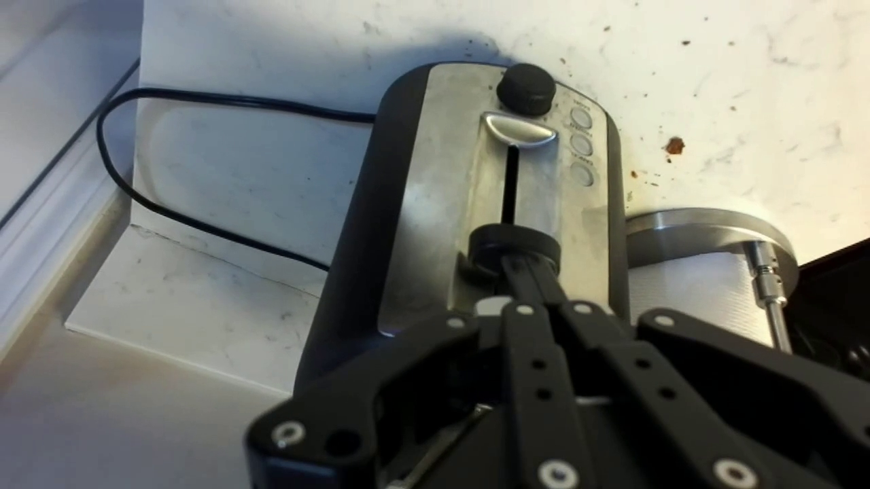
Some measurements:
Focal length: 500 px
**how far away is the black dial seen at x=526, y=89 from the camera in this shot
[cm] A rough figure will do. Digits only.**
23

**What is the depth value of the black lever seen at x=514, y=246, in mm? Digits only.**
176

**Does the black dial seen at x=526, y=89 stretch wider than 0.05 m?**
No

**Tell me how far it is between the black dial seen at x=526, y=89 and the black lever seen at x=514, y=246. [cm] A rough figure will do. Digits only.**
9

